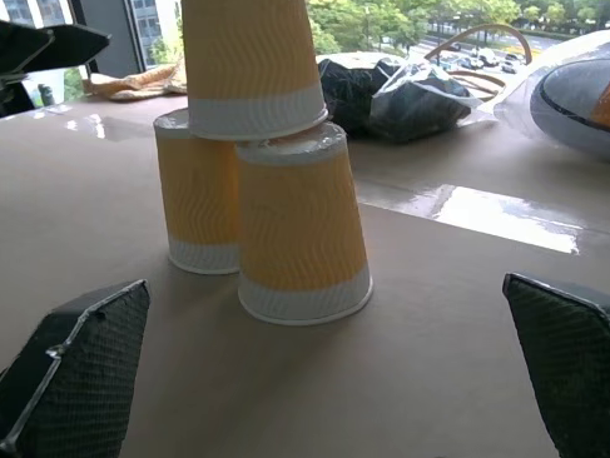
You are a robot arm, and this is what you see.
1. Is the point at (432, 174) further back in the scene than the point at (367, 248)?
Yes.
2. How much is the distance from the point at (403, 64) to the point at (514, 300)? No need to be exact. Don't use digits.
Four hundred fifteen millimetres.
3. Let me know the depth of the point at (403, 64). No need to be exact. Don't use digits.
Four hundred seventy-five millimetres.
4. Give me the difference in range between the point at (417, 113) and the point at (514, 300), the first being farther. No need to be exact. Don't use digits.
Three hundred thirty-eight millimetres.
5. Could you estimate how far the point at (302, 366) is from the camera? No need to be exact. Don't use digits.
Two hundred fourteen millimetres.
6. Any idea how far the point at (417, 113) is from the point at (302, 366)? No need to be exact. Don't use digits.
Two hundred ninety-one millimetres.
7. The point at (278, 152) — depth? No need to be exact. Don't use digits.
Two hundred twenty-five millimetres.
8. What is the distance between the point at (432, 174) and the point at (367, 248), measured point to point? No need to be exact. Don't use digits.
One hundred thirty-one millimetres.
